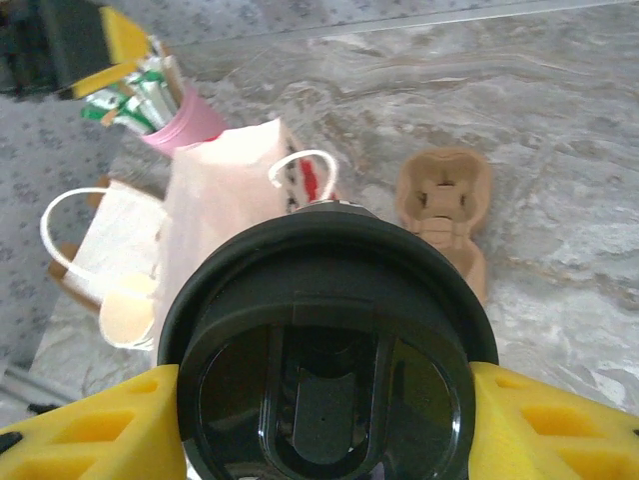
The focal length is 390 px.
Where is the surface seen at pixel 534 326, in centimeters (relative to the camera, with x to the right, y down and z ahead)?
(24.3, 9.8, 43.9)

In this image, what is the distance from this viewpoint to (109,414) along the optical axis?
2.78 inches

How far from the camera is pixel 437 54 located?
604mm

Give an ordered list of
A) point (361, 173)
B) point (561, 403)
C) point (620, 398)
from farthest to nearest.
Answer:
point (361, 173) → point (620, 398) → point (561, 403)

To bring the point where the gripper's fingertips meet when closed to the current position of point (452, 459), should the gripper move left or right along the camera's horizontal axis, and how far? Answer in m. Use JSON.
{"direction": "right", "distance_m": 0.028}

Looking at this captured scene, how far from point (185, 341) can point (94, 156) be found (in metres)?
0.903

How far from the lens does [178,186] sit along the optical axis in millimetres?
363

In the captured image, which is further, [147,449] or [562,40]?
[562,40]

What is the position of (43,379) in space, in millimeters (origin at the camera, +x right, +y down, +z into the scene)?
(-498, 249, 693)

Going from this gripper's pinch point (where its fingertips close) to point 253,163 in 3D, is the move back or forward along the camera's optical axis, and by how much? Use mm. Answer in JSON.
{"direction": "forward", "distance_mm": 291}

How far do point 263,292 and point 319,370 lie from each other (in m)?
0.021

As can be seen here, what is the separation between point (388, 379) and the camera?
0.080 m

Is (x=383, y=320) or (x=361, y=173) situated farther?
(x=361, y=173)

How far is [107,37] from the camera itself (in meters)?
0.258

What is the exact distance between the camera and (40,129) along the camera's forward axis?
741 millimetres

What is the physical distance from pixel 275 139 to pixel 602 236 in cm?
38.6

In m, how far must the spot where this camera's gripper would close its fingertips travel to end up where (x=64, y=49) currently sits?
0.273

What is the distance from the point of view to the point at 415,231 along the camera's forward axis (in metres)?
0.460

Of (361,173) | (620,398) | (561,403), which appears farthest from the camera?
(361,173)

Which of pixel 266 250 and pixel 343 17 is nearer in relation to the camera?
pixel 266 250

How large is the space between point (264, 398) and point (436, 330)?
3.9 cm

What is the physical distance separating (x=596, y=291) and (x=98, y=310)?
71.5cm

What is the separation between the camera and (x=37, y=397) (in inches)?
26.93

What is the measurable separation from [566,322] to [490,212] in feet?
0.507

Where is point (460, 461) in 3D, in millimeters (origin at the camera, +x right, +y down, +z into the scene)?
(31, 48, 85)

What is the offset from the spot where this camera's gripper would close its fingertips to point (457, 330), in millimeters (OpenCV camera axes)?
(32, -14, 1)

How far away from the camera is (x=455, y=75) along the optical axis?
0.580 meters
